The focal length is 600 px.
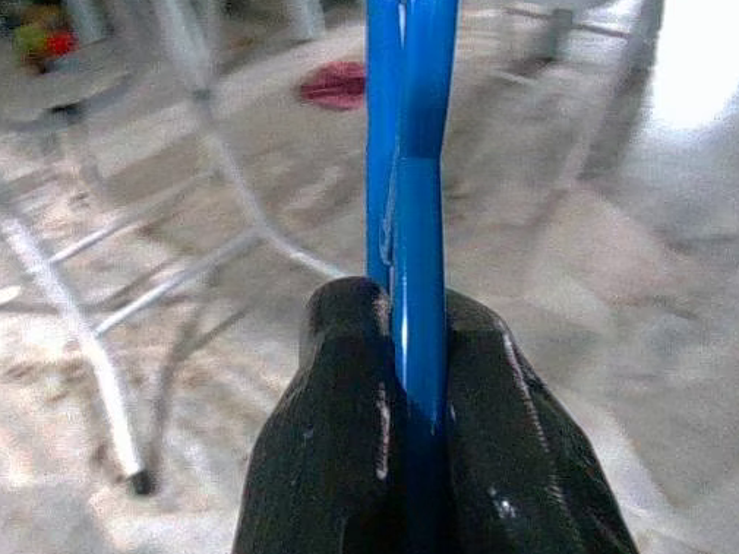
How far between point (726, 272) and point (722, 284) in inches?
1.35

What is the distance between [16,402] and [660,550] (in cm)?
96.9

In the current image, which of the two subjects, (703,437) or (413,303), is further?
(703,437)

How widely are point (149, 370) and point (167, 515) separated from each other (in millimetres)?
255

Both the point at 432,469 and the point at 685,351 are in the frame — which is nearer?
the point at 432,469

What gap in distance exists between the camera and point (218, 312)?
3.457 feet

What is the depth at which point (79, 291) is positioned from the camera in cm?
111.4

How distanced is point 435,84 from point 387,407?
0.129ft

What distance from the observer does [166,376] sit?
96.4 centimetres

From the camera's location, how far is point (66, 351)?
3.314 feet

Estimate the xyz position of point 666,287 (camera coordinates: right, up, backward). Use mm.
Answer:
(521, -18, -1041)

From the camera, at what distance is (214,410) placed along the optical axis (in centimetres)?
91.4

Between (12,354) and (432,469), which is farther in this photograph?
(12,354)

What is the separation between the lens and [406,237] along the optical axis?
0.073 metres

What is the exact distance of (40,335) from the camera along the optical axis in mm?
1040

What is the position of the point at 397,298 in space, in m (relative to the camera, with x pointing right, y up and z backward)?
(0.003, -0.003, -0.072)

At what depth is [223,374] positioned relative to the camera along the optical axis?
0.959 m

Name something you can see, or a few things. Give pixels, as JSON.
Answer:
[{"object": "blue hanger", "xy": [413, 141]}]
